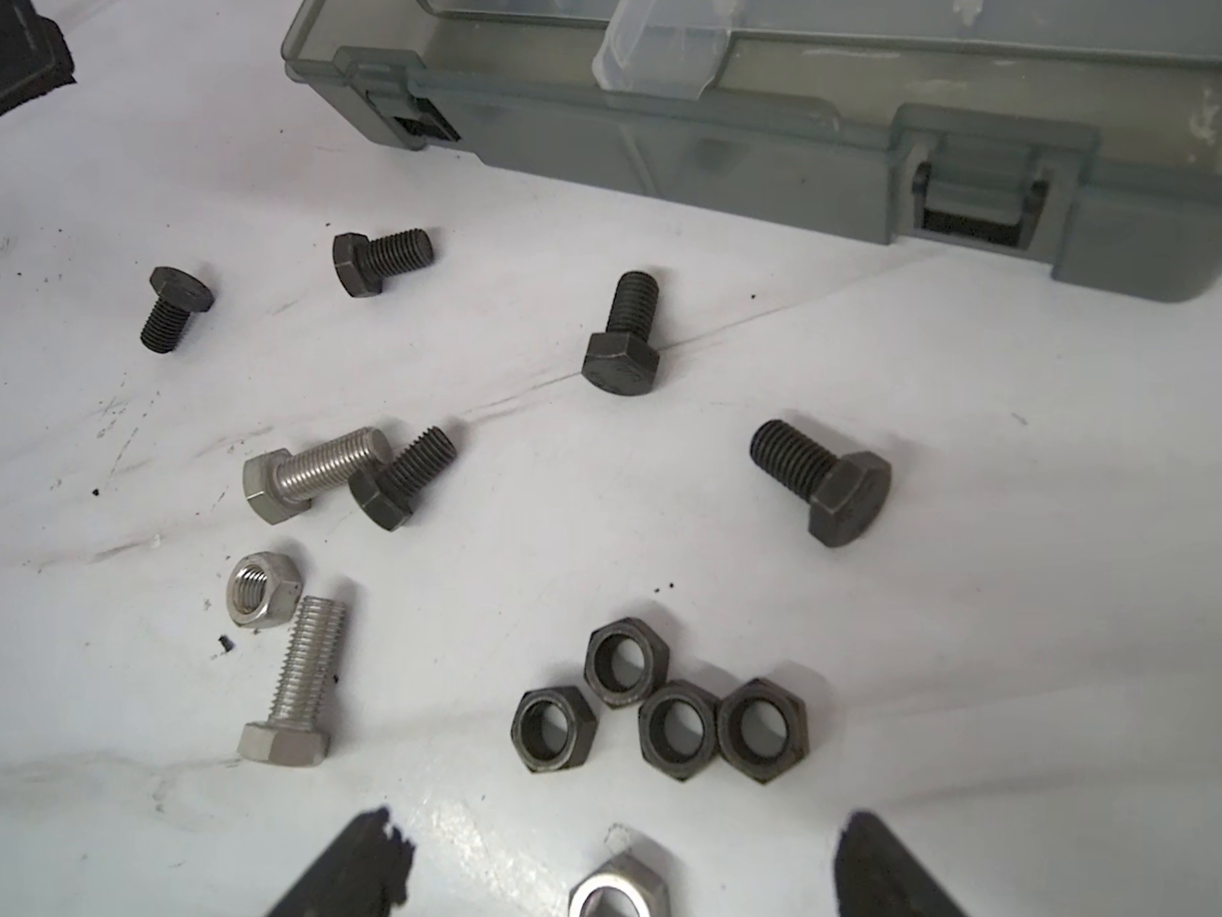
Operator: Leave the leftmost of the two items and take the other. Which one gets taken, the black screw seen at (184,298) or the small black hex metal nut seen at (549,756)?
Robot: the small black hex metal nut
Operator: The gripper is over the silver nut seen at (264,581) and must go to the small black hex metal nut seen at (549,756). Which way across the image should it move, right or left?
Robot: right
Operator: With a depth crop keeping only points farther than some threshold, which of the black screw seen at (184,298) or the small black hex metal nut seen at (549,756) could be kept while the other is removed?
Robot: the black screw
